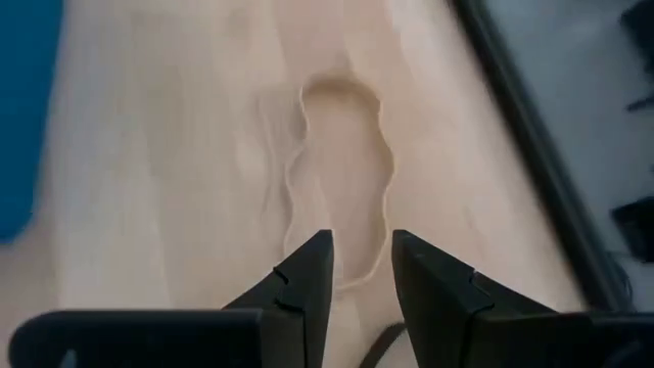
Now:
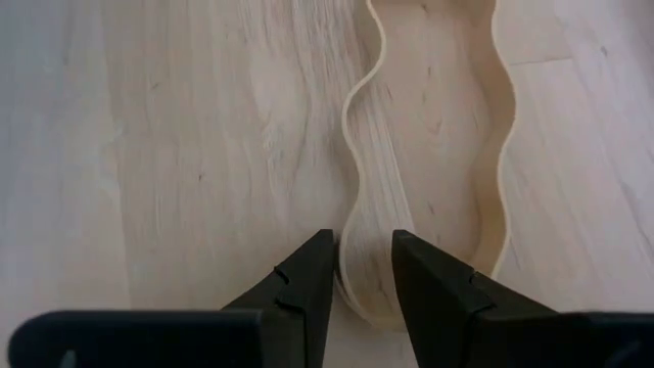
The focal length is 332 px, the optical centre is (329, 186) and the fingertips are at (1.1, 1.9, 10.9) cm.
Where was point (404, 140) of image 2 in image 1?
[327, 188]
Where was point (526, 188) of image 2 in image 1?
[402, 218]
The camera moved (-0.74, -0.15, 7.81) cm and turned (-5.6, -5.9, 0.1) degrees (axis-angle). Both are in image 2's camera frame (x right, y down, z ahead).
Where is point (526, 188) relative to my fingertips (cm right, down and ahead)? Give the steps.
Same point in image 1: (402, 218)
Lens distortion: small
Corrected for the turn = (402, 218) rotated by (5.6, 5.9, -0.1) degrees = (438, 186)
Disparity in x = 438 − 526 = -88 px
Pixels from centre = 438 − 329 = 109 px
Depth = (focal length × move right − pixels from centre × move ahead) / disparity = (332 × (-0.74) − 109 × 7.81) / (-88) = (-245.68 − 851.29) / (-88) = -1096.97 / (-88) = 12.5 cm
Right of the camera = (x − centre x) × depth / focal length = (526 − 329) × 12.5 / 332 = 7.4 cm
Down from the camera = (y − centre y) × depth / focal length = (188 − 186) × 12.5 / 332 = 0.1 cm
Offset = (right, down, depth) − fingertips = (7.4, 0.1, 12.5) − (1.1, 1.9, 10.9) = (6.3, -1.8, 1.6) cm
Would the fingertips close on that exact spot? no
